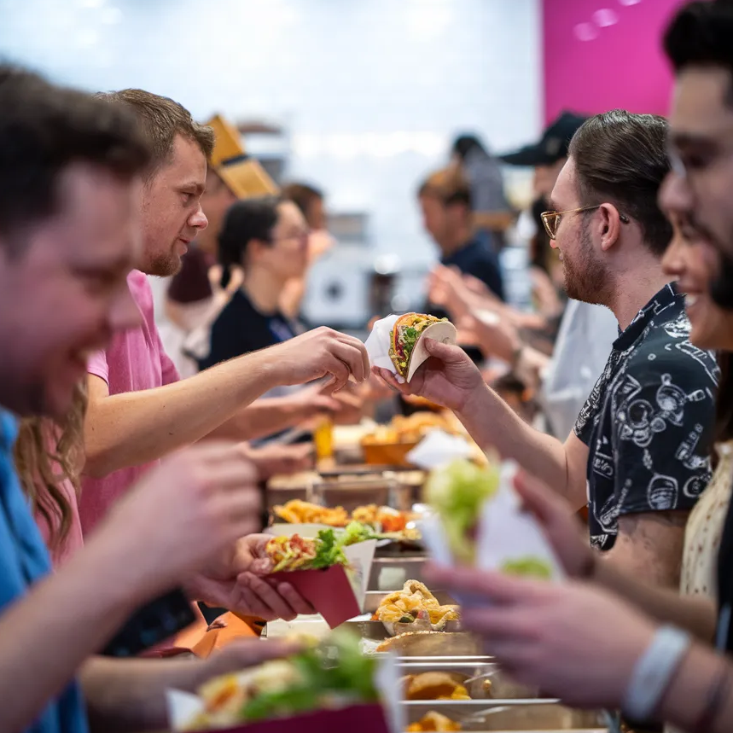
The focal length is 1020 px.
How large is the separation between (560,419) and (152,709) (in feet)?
9.80

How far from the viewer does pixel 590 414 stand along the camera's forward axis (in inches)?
90.2

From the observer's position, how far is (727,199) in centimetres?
119

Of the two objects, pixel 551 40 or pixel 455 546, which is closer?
pixel 455 546

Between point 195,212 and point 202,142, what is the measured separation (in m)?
0.20

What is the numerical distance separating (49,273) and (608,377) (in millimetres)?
1333

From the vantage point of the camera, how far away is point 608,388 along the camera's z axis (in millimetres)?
2005

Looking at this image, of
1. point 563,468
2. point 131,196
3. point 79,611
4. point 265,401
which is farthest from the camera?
point 265,401

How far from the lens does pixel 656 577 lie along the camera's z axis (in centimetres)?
171

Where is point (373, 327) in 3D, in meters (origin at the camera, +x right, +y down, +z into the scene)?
(0.02, -0.11, 2.77)

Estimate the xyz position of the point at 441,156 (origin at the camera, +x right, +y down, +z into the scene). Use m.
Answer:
(0.73, -2.03, 9.78)

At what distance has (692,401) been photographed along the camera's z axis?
5.86ft

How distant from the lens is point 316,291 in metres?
8.45

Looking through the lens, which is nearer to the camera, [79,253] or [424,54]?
[79,253]

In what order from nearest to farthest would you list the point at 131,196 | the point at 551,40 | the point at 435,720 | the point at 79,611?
the point at 79,611
the point at 131,196
the point at 435,720
the point at 551,40

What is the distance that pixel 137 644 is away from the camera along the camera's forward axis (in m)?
1.30

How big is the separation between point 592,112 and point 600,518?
781 cm

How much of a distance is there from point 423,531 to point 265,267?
3897 mm

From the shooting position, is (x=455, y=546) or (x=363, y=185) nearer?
(x=455, y=546)

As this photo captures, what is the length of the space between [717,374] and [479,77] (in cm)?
836

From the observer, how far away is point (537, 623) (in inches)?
40.4

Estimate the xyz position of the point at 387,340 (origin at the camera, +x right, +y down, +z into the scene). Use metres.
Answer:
(0.06, -0.07, 2.65)

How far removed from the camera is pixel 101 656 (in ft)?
4.48
